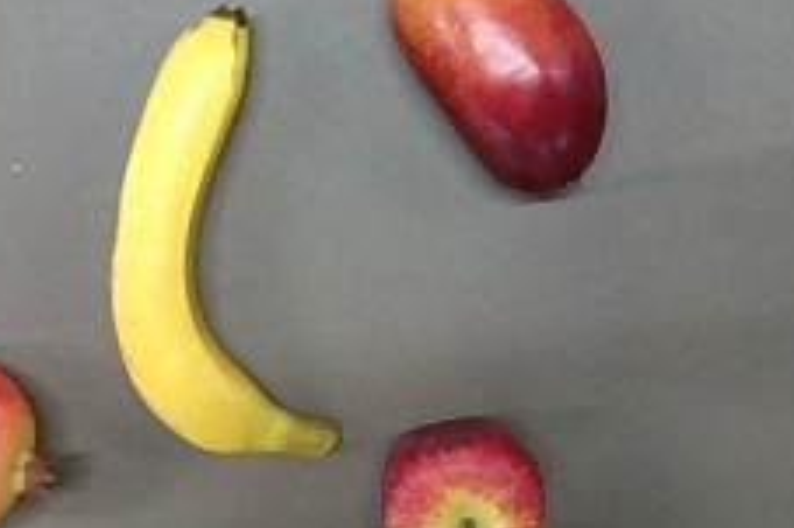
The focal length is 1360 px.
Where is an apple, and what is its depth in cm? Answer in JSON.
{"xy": [463, 487], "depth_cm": 52.1}
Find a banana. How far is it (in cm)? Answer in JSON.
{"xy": [183, 368], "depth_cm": 55.2}
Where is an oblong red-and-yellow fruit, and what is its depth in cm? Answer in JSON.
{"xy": [491, 36], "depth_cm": 50.8}
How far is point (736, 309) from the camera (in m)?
0.565
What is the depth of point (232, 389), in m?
0.562
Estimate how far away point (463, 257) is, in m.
0.572
